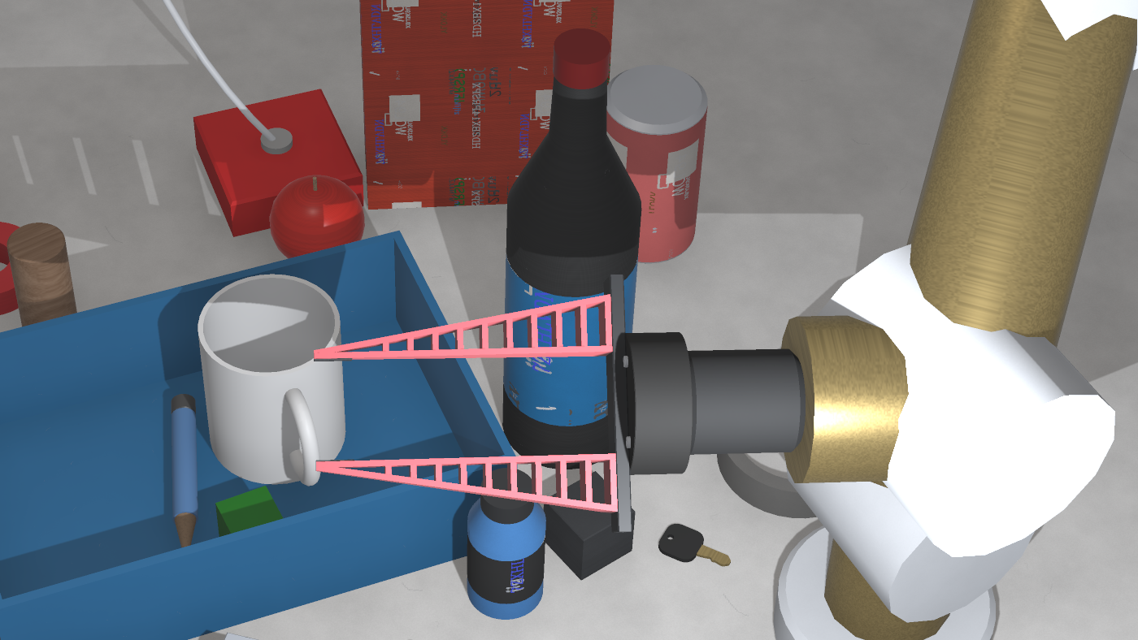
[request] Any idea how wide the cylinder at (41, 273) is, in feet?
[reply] 0.1 ft.
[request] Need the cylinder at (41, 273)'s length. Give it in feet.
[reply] 0.2 ft.
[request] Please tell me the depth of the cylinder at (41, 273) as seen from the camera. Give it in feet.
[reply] 4.8 ft.
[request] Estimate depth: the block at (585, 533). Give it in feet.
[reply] 4.5 ft.
